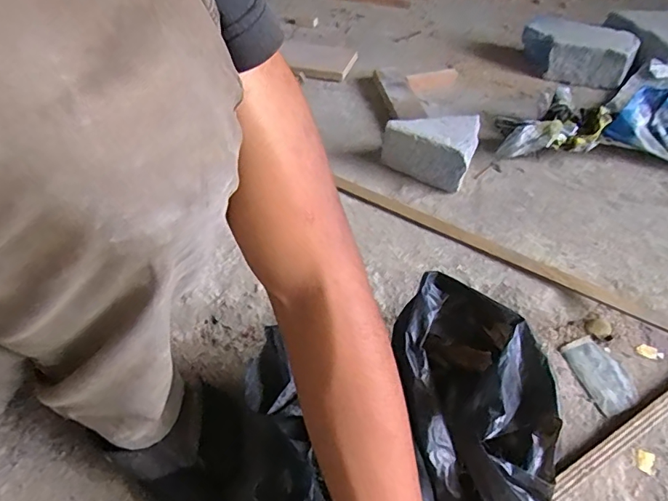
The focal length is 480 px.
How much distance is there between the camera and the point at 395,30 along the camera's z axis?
106.6cm

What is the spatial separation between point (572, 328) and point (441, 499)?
27.7cm

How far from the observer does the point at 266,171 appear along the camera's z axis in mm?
249

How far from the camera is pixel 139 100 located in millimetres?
141

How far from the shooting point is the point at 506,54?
1.008 m

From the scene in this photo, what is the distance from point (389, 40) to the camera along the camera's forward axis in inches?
41.06

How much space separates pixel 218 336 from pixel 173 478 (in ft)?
0.559

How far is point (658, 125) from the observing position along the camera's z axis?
0.745 m

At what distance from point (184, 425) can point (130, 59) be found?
380 millimetres

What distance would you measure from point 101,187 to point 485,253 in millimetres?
527

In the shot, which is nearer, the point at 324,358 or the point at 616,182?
the point at 324,358

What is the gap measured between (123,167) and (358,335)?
0.608 ft

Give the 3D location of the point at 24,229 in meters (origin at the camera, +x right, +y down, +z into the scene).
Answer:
(-0.092, -0.006, 0.150)

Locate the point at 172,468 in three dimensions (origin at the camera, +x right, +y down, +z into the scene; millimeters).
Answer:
(-137, 187, 420)

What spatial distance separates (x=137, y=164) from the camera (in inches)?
5.71

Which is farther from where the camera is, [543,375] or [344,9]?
[344,9]

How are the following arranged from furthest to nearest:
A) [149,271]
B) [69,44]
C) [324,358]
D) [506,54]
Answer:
[506,54] → [324,358] → [149,271] → [69,44]

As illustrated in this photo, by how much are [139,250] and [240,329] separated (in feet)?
1.348

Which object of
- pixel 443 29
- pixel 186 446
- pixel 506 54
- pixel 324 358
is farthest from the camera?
pixel 443 29

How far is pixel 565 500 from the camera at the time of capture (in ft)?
1.409

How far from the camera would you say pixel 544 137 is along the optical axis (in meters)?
0.691

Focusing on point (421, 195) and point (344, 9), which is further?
point (344, 9)

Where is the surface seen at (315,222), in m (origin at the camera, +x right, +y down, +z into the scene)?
(-0.010, -0.016, 0.275)
